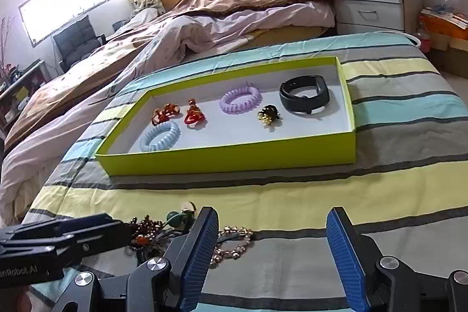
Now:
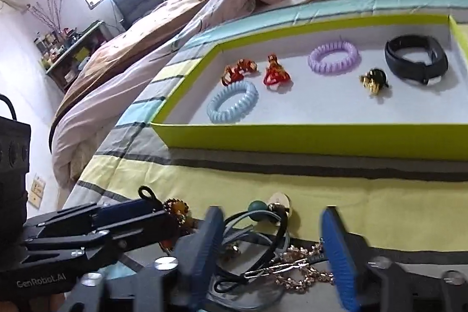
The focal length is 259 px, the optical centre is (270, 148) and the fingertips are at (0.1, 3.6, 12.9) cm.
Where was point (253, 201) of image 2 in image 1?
[170, 212]
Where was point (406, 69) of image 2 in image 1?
[295, 103]
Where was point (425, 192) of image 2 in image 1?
[304, 189]
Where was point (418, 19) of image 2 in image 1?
[311, 63]
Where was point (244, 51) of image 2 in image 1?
[170, 96]
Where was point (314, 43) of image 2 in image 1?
[227, 89]
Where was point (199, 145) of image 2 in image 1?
[134, 172]
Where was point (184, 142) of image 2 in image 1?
[123, 170]
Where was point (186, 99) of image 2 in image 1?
[123, 136]
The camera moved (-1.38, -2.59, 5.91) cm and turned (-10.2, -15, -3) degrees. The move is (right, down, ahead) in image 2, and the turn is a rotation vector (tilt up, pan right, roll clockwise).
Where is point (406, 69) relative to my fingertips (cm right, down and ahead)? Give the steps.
Same point in image 1: (295, 103)
Lens distortion: too large to triangulate
Depth ≈ 18.0 cm
Right of the camera ≈ 11.0 cm
Down from the camera ≈ -6.4 cm
From the fingertips = (right, down, depth) - fingertips = (11.0, -6.4, 18.0) - (0.1, 3.6, 12.9) = (10.9, -10.0, 5.1) cm
If I closed now, would that point be between the fingertips? no
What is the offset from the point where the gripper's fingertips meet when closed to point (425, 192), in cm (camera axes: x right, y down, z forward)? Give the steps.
Same point in image 1: (304, 189)
Lens distortion: too large to triangulate
Depth ≈ 13.0 cm
Right of the camera ≈ 9.1 cm
Down from the camera ≈ 2.5 cm
From the fingertips = (right, down, depth) - fingertips = (9.1, 2.5, 13.0) - (0.1, 3.6, 12.9) = (9.0, -1.1, 0.1) cm
If I closed now, would that point be between the fingertips? no
